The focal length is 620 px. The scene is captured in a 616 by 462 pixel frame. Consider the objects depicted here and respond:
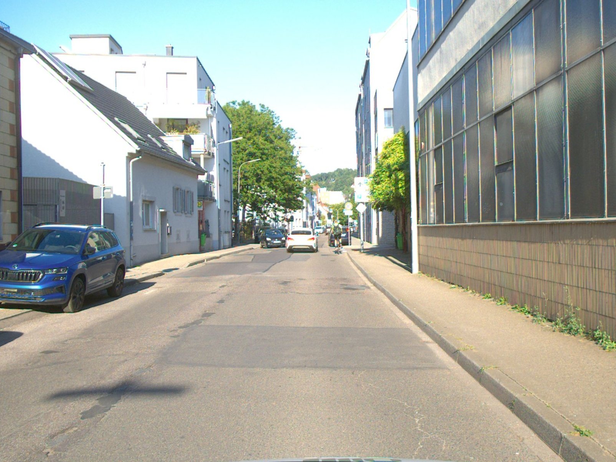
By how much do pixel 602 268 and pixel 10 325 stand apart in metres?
9.46

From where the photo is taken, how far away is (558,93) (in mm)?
8679

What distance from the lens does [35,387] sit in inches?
263

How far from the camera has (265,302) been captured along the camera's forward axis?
1314 cm

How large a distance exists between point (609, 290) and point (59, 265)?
9.55 m

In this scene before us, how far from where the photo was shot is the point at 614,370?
19.5 ft

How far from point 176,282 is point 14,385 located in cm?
1256

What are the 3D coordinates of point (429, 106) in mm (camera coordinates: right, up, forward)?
(3338, 3242, 16960)

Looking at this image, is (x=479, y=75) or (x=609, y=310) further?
(x=479, y=75)

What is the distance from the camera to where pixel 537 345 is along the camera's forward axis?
7.55 meters

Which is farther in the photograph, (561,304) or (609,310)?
(561,304)

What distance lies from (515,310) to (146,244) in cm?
2074

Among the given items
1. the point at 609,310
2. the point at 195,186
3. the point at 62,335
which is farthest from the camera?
the point at 195,186

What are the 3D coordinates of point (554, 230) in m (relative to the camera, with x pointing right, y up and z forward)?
(3.45, 0.01, 8.63)

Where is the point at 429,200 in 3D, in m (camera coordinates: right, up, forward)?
(3.39, 0.81, 17.26)

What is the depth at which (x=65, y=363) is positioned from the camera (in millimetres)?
7797

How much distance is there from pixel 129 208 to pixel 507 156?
18257 mm

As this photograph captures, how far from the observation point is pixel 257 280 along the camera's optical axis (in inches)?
726

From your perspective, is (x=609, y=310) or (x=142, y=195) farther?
(x=142, y=195)

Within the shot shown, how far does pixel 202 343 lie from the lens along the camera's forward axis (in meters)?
8.49

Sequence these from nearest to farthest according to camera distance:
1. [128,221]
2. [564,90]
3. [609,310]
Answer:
[609,310] < [564,90] < [128,221]

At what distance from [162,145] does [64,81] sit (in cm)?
752

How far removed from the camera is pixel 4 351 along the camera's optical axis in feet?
29.3
